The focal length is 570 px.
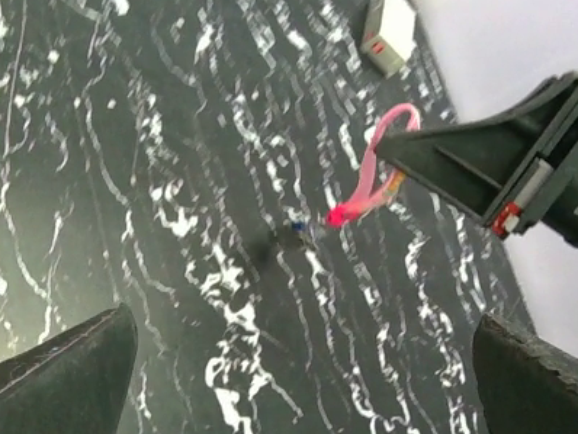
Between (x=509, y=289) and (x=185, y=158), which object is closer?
(x=185, y=158)

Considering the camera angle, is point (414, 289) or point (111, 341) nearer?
point (111, 341)

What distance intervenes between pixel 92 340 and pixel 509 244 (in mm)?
762

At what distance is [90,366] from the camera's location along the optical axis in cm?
11.8

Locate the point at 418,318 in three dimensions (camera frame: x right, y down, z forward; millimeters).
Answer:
(135, 106, 583)

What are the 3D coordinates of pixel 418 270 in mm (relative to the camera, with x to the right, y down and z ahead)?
(142, 59, 617)

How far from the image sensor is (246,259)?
45.6 cm

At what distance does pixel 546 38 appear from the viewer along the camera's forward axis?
80.5 centimetres

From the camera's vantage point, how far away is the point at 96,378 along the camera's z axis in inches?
4.76

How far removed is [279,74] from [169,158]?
188 millimetres

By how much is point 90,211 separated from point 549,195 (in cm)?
28.4

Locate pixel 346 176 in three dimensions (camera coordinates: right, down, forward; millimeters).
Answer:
(60, -42, 592)

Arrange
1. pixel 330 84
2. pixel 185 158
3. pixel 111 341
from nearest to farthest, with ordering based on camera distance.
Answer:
1. pixel 111 341
2. pixel 185 158
3. pixel 330 84

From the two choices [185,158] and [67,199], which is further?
[185,158]

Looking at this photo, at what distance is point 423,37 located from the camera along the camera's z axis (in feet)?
2.839

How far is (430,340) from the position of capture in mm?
584

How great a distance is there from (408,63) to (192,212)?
478 millimetres

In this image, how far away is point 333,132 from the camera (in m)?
0.604

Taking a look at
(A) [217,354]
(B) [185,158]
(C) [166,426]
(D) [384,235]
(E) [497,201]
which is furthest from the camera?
(D) [384,235]

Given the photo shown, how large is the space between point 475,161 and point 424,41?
582mm

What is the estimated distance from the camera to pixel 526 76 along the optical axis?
0.824 meters

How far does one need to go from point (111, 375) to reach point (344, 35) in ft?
2.082

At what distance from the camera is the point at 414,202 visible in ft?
2.187
